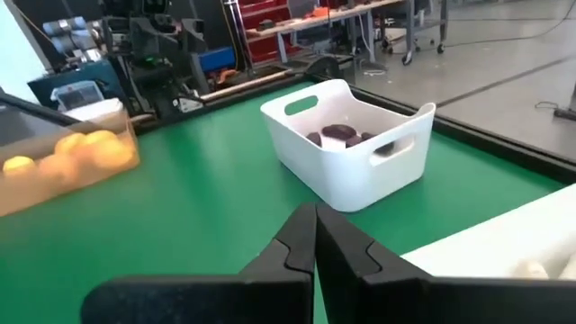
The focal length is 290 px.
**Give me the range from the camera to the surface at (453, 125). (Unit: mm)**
Approximately 383 mm.

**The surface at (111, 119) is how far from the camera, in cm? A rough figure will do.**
Looks like 59 cm.

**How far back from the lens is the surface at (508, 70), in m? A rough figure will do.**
Estimated at 2.54 m.

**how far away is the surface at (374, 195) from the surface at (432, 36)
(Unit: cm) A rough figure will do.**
That's roughly 430 cm.

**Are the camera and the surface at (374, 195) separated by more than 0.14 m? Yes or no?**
Yes.

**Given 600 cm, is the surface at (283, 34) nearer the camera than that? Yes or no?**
Yes.

